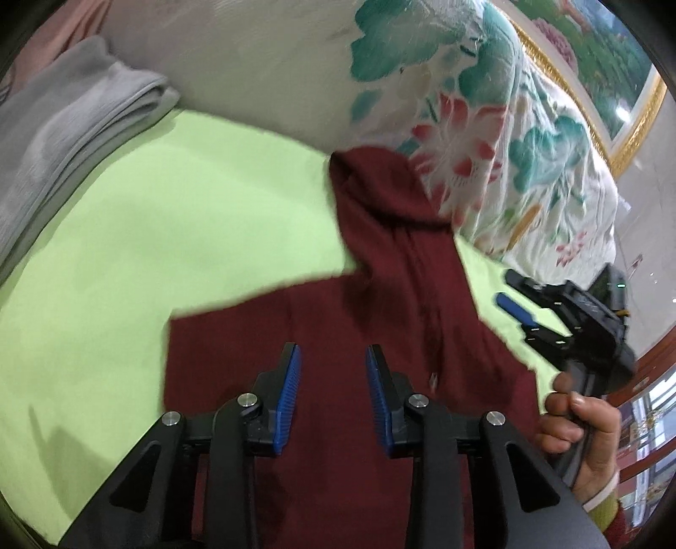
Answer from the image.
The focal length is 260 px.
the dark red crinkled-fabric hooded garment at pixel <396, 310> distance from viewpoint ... 25 cm
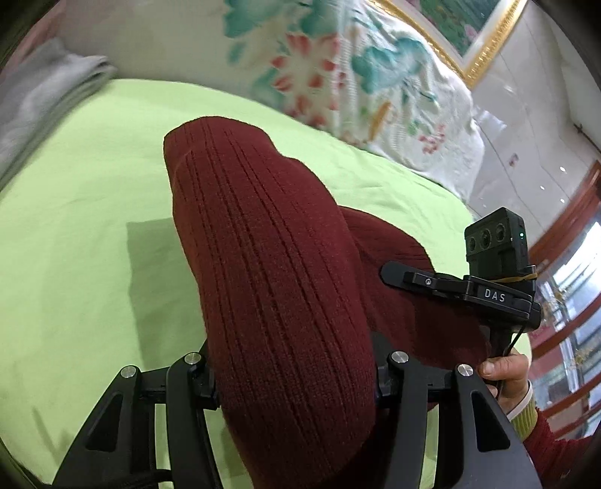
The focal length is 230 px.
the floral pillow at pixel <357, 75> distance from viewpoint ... 40 cm
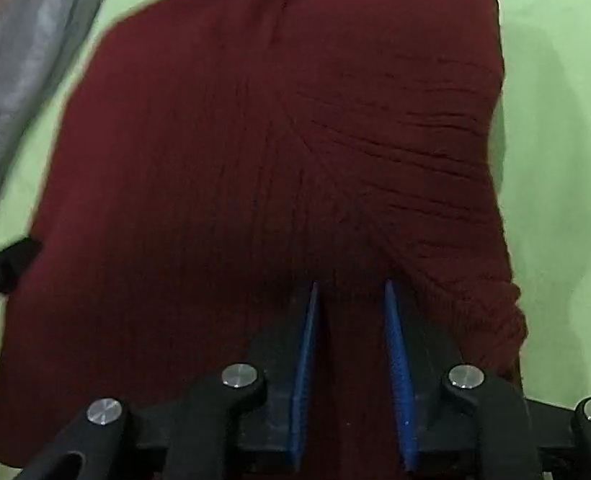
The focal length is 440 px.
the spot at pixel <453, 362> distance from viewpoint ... 8 cm
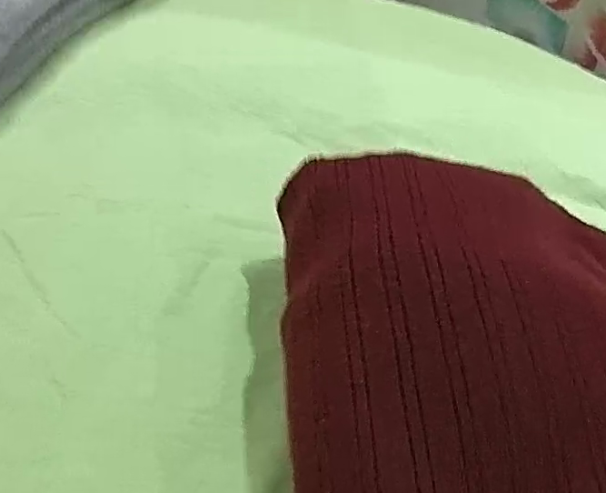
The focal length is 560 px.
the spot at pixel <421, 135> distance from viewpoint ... 35 cm
